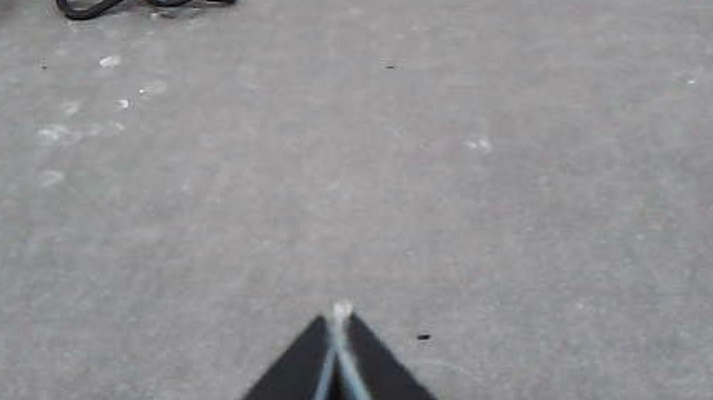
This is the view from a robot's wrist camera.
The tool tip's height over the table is 11 centimetres.
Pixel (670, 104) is 0 centimetres above the table.
